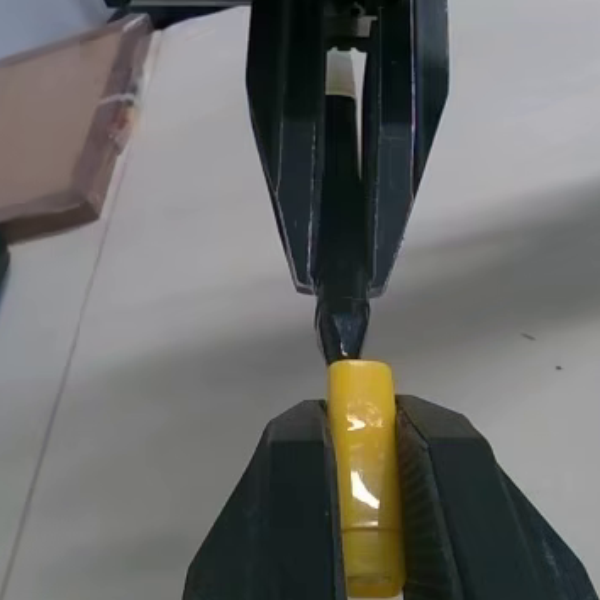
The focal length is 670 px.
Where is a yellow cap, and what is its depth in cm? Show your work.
Position in the image: (358, 383)
Edges: (358, 362), (372, 597)
Apparent span = √((372 - 358)² + (597 - 362)²) = 235 px
True span ≈ 3.2 cm
Distance = focal length × true span / apparent span = 670 × 3.2 / 235 = 9.1 cm
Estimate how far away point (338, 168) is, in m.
0.12
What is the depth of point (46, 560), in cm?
25.8
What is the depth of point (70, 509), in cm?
27.2
